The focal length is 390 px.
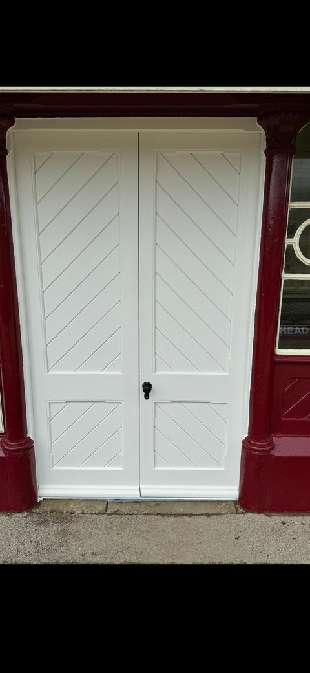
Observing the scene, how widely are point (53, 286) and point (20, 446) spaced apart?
131 centimetres

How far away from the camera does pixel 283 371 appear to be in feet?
10.2

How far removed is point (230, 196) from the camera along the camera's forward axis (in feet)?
9.47

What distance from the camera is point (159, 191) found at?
288cm

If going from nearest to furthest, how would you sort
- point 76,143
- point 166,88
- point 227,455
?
point 166,88 < point 76,143 < point 227,455

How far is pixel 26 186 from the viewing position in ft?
9.35

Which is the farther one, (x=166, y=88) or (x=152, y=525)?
(x=152, y=525)

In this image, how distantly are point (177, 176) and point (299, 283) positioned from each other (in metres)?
1.21

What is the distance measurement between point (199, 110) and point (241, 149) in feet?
1.35

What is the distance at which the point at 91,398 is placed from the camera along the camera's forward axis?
10.6 feet

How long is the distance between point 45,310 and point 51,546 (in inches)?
68.9

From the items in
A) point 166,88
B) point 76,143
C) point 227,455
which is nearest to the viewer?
point 166,88

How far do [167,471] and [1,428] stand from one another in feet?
4.69

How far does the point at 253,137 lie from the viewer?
278 centimetres

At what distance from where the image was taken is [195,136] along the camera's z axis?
2.80 metres

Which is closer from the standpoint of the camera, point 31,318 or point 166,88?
point 166,88

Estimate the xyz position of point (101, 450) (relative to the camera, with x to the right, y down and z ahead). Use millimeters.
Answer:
(-460, 964, 3353)

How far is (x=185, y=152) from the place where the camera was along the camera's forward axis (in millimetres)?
2831

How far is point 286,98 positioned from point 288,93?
5cm

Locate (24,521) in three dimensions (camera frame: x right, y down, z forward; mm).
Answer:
(-1036, 1459, 3125)

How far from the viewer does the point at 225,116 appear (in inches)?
106

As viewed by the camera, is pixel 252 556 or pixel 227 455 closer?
pixel 252 556

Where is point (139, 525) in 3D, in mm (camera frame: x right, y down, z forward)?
(-124, 1462, 3084)
